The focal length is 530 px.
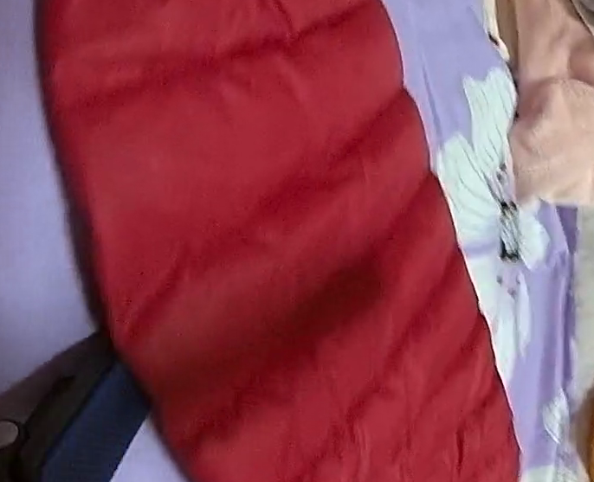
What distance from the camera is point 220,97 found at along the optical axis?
0.128 metres

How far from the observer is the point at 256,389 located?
141mm

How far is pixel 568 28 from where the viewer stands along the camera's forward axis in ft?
1.122

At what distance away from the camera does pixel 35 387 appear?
0.341 ft

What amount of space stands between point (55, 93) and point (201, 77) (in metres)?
0.037

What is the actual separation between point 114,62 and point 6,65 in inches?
0.99

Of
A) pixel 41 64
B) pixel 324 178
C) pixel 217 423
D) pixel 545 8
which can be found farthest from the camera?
pixel 545 8

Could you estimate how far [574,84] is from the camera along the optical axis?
346 mm

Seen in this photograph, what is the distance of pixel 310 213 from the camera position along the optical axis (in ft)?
0.497

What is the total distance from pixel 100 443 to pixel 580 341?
539 millimetres

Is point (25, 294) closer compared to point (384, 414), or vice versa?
point (25, 294)

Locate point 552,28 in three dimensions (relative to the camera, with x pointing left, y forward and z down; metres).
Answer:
(-0.192, 0.348, -0.160)

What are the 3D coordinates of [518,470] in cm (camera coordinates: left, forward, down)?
(-12.2, 27.2, 13.9)

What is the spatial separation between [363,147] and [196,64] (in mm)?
65

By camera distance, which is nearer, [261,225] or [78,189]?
[78,189]

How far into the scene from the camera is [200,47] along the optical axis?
0.123m

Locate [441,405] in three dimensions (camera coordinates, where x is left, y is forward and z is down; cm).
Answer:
(-5.8, 21.1, 7.0)

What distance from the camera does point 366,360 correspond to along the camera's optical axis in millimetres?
172

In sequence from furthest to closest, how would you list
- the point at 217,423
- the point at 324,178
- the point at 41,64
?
the point at 324,178
the point at 217,423
the point at 41,64

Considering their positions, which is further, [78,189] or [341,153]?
[341,153]

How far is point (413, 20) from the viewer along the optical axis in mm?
251

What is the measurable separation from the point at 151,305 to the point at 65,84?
2.05 inches

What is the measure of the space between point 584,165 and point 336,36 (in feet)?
0.991
